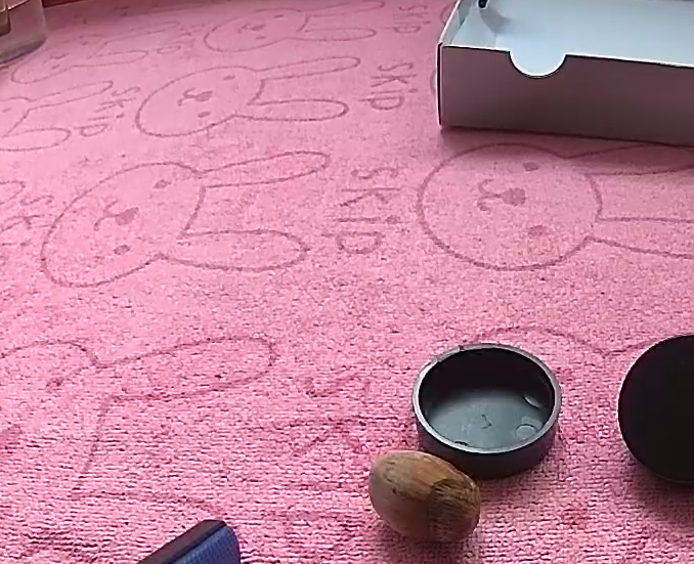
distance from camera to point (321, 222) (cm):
25.8
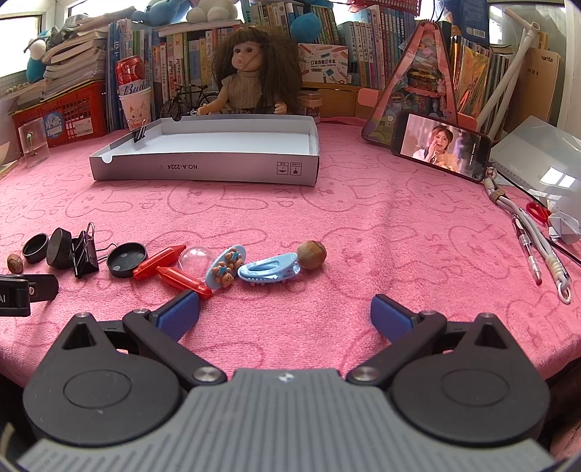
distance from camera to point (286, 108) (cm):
47.5
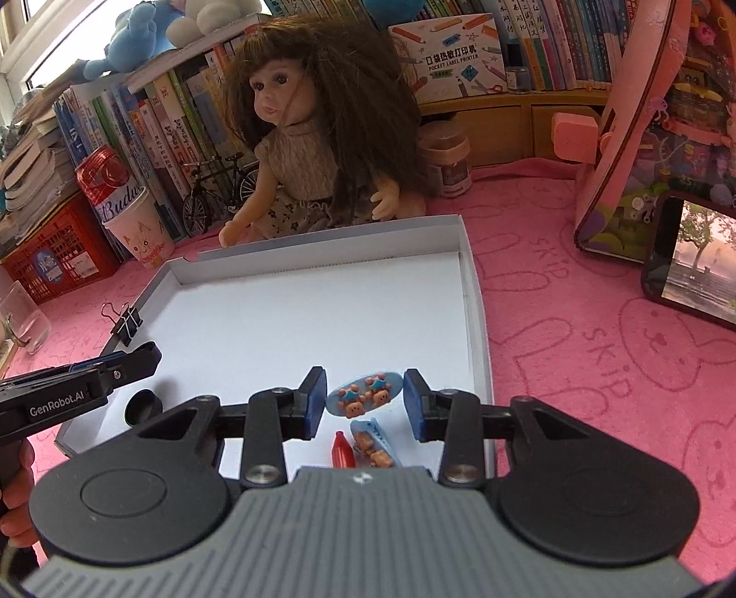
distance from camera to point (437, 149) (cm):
31.1
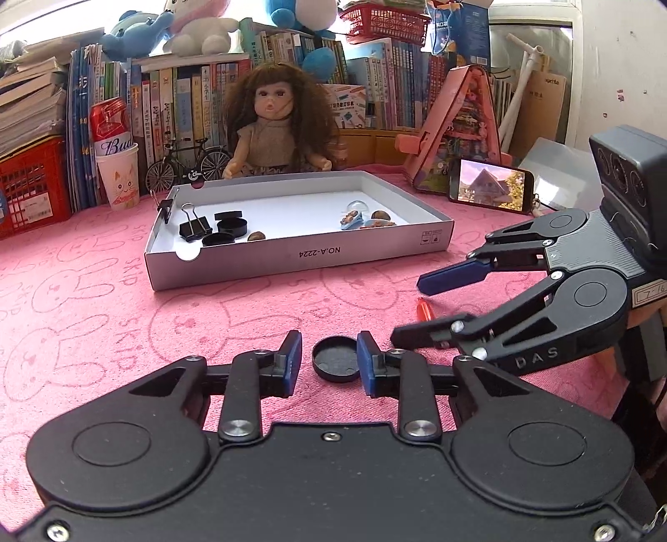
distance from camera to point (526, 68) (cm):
61.4
